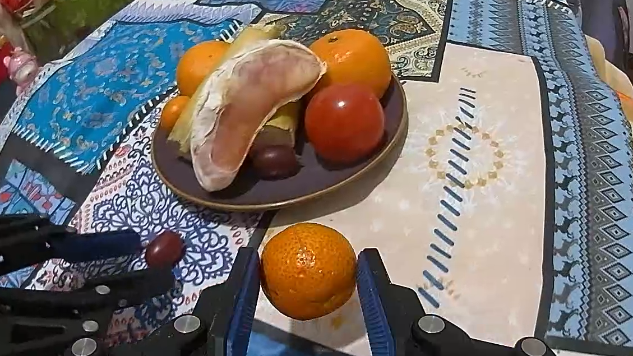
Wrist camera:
If the gripper picked up the small dark red fruit at (x=163, y=250), would it bring it closer to the camera or farther from the camera to place it at the mandarin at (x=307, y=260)? Closer
Is the red tomato at (x=344, y=116) too broad to fit between fingers with a 2.4 centimetres opening? Yes
If the small dark red fruit at (x=163, y=250) is your reference, is the red tomato at (x=344, y=116) up or down in this image? Up
i want the mandarin at (x=307, y=260) where the red tomato at (x=344, y=116) is. how far left/right, up/down and forward/back in camera terms? No need to be exact. Right by 2 centimetres / up by 6 centimetres / forward by 8 centimetres
